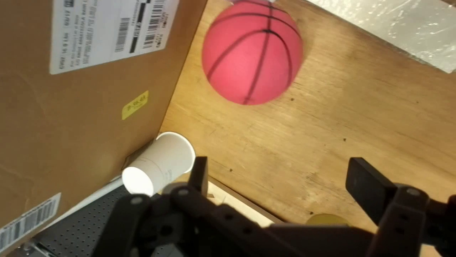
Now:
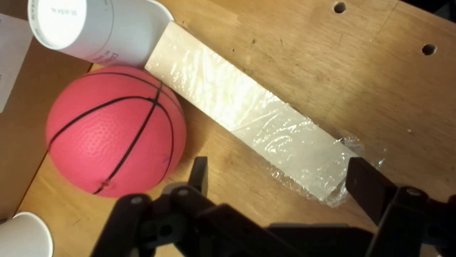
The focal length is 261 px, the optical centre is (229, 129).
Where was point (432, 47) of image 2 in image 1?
out of view
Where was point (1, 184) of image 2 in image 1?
[156, 109]
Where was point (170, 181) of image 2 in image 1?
[294, 85]
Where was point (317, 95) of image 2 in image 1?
out of view
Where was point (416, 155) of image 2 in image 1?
out of view
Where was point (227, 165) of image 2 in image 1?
[349, 62]
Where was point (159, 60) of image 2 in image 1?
out of view
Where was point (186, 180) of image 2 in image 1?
[309, 81]
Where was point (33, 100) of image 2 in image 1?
[178, 34]
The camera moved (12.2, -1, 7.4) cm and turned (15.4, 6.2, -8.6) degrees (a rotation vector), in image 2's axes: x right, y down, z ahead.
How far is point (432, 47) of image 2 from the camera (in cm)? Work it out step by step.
In image 1: out of view, so can't triangulate
Depth by eye ≈ 21.6 cm
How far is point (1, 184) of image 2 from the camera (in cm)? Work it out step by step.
In image 1: (156, 109)
Lens distortion: small
With the camera's turn undone = (156, 109) rotated by (-15.4, -6.2, 8.6) degrees = (122, 167)
Disparity in x = 122 − 1 = 121 px
Pixels from centre = 122 − 229 = -107 px
Depth = (focal length × move right − pixels from centre × move ahead) ÷ disparity = (261 × 12.2 − (-107) × 7.4) ÷ 121 = (3184.2 − (-791.8)) ÷ 121 = 3976 ÷ 121 = 32.9 cm
